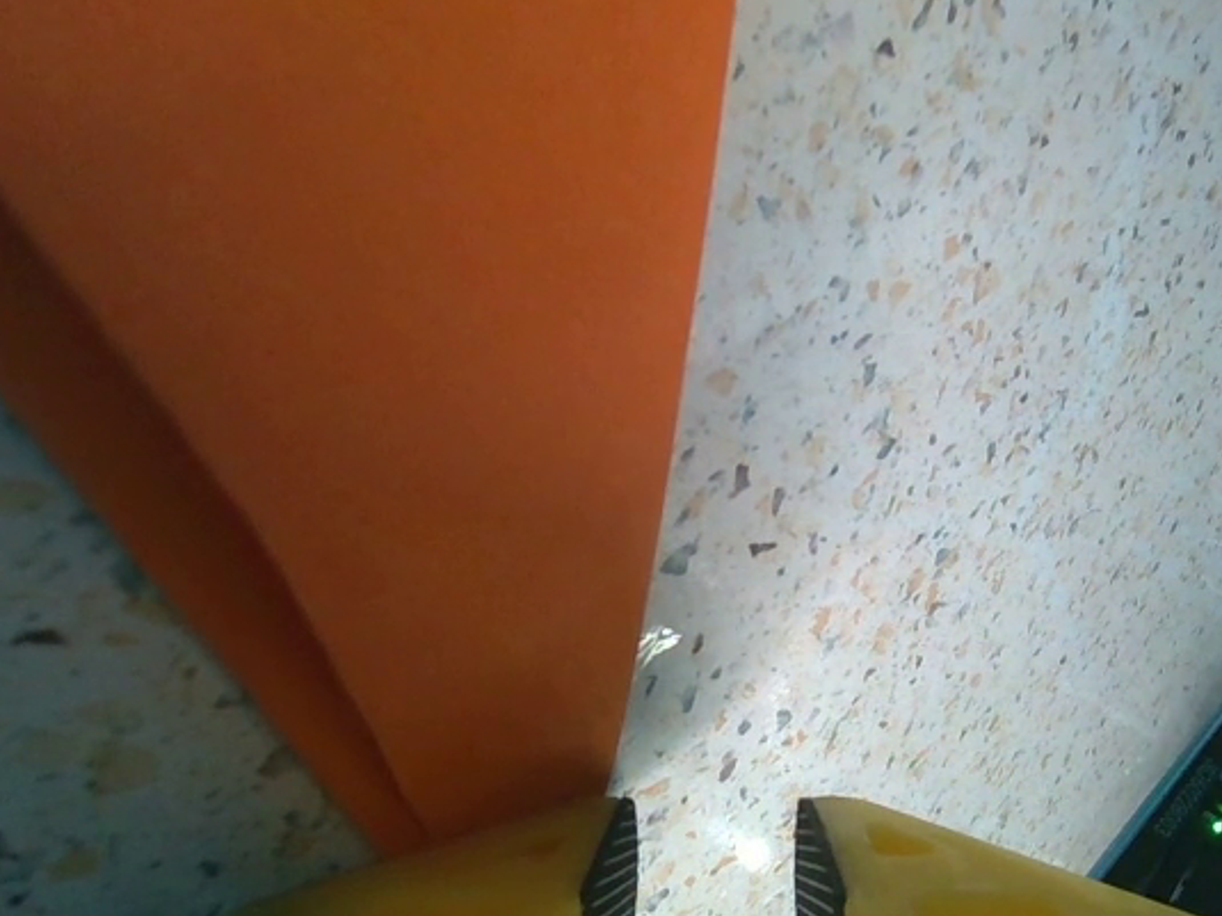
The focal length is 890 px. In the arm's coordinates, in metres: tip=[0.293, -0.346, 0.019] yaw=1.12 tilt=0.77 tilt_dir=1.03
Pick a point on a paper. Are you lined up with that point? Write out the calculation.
Paper: at (380, 307)
Going straight down, the gripper lands at: (655, 790)
Error right in the picture ≈ -0.021 m
Error up in the picture ≈ 0.060 m
Picture right, in the arm's axes = (cos(yaw), sin(yaw)) = (cos(1.12), sin(1.12)) = (0.436, 0.900)
Picture up, in the arm's axes = (-sin(yaw), cos(yaw)) = (-0.900, 0.436)
Move = error right · picture right + error up · picture up = -0.021 · (0.436, 0.900) + 0.060 · (-0.900, 0.436) = (-0.063, 0.007) m
New position = tip + move = (0.293, -0.346) + (-0.063, 0.007) = (0.230, -0.339) m
Length of the move = √((-0.063)² + 0.007²) = 0.063 m
Lined up (within 0.02 m)? 0.063 ≥ 0.02, so no
